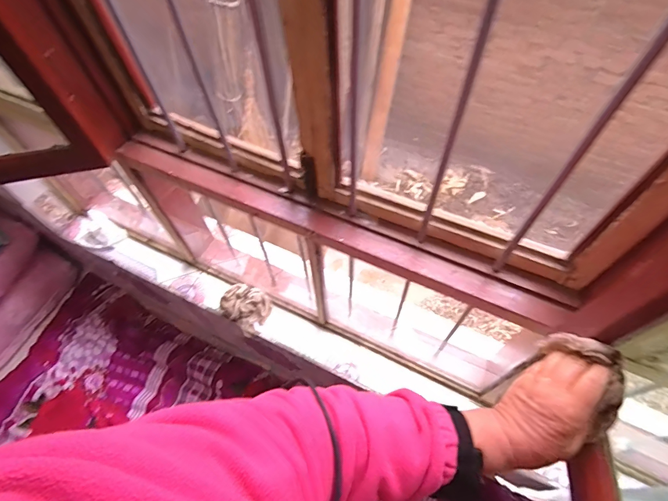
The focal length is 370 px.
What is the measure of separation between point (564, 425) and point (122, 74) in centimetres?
81.3

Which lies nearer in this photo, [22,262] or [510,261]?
[510,261]

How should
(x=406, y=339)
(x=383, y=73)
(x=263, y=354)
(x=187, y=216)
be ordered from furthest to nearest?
(x=383, y=73) > (x=263, y=354) > (x=187, y=216) > (x=406, y=339)

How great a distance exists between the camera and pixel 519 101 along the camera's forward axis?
96.29 inches

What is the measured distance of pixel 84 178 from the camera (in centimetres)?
119.0

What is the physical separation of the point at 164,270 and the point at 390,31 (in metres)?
2.10

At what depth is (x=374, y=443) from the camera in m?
0.34

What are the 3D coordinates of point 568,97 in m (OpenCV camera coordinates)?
(1.439, -0.936, 2.275)

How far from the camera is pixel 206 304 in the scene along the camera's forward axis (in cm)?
106.3

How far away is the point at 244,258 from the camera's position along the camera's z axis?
1085 millimetres

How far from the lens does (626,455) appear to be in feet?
2.63

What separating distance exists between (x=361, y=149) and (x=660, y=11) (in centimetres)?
177.6

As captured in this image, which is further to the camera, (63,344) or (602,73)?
(602,73)

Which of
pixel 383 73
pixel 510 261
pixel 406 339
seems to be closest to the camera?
pixel 510 261

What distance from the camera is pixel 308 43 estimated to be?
404mm

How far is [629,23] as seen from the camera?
1936 millimetres

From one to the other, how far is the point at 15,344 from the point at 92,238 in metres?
0.64

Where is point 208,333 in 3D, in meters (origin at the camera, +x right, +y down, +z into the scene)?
(-0.468, 0.310, 1.379)

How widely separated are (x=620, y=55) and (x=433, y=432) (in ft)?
8.35

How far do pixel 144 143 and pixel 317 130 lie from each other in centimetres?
42.1

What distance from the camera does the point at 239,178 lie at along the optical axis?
0.67 metres

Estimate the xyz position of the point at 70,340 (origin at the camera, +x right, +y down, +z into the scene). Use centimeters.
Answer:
(-100.0, 34.1, 140.6)

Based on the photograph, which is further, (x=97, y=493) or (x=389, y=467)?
(x=389, y=467)
